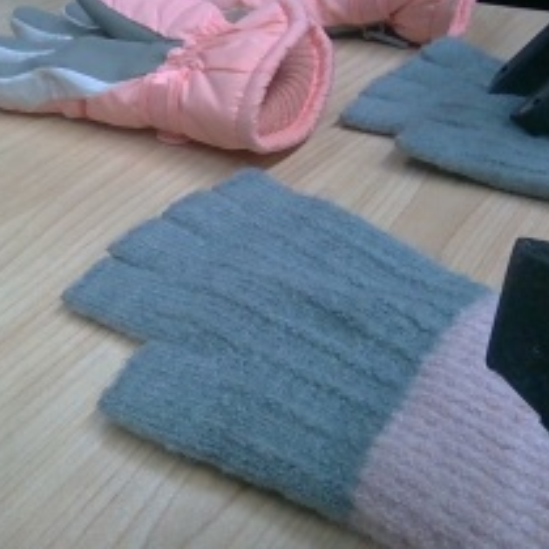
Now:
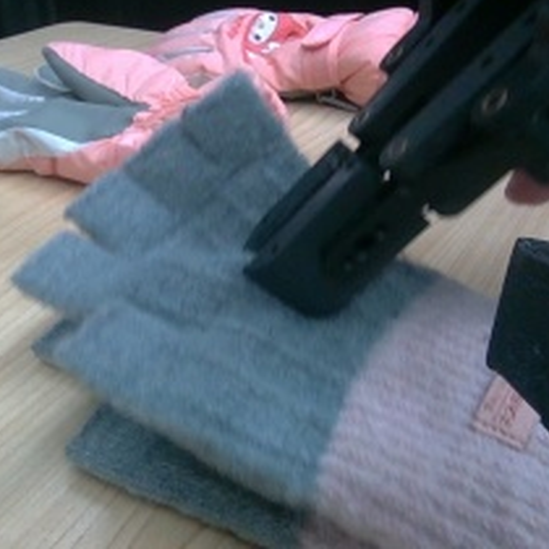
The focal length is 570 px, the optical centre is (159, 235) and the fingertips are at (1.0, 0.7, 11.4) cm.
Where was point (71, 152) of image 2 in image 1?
[102, 93]
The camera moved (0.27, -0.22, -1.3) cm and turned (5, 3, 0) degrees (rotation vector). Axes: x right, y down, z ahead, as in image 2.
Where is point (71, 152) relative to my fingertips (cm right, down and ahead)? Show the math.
Same point in image 1: (102, 93)
Lens distortion: small
Without the rotation = (102, 93) rotated by (-5, -3, 0) degrees = (73, 144)
Shift in y = 144 - 152 = -8 px, too small to triangulate
Depth by eye ~ 28.7 cm
Right of the camera = (x - centre x) * depth / focal length = (71 - 159) * 28.7 / 570 = -4.4 cm
Down from the camera = (y - centre y) * depth / focal length = (152 - 235) * 28.7 / 570 = -4.2 cm
From the fingertips = (right, down, depth) - fingertips = (-4.4, -4.2, 28.7) - (1.0, 0.7, 11.4) = (-5.4, -4.9, 17.3) cm
Between the fingers? no
